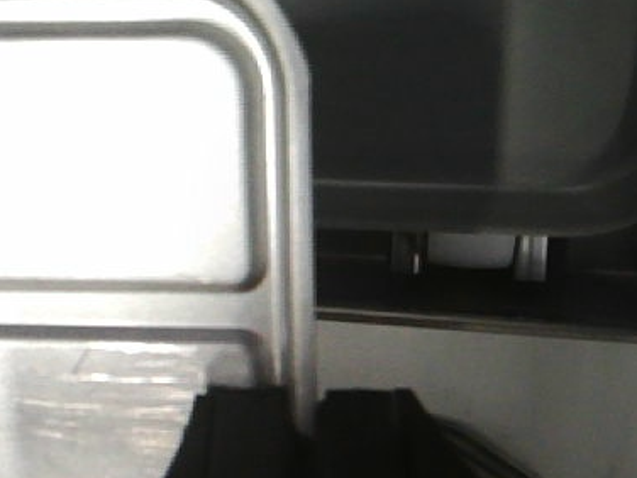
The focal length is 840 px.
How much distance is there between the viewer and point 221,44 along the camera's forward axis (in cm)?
11.7

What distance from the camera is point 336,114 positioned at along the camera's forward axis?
0.230 m

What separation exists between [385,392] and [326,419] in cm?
1.0

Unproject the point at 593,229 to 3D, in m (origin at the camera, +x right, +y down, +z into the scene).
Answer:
(0.070, -0.002, 0.218)

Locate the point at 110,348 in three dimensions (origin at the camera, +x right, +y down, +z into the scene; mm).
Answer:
(-32, 17, 129)

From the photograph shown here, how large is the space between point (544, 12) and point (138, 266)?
0.140 m

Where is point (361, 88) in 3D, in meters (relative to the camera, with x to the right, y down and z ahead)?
(0.012, -0.041, 0.227)

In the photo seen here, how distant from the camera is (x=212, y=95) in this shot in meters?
0.119

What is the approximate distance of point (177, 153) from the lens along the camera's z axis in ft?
0.397

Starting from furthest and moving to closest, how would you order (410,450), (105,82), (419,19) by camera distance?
(419,19) → (105,82) → (410,450)

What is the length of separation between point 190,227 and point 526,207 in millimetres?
126

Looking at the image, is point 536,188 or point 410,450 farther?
point 536,188

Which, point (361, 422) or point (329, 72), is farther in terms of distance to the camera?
point (329, 72)

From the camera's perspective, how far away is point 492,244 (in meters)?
0.249

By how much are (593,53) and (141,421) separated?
0.500 ft

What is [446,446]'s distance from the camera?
0.098 metres

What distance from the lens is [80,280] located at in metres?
0.127

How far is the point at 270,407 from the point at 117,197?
40 millimetres

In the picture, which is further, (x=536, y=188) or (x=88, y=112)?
(x=536, y=188)

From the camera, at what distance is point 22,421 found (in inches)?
5.29

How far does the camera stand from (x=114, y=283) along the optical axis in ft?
0.414

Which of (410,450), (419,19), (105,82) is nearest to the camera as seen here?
(410,450)
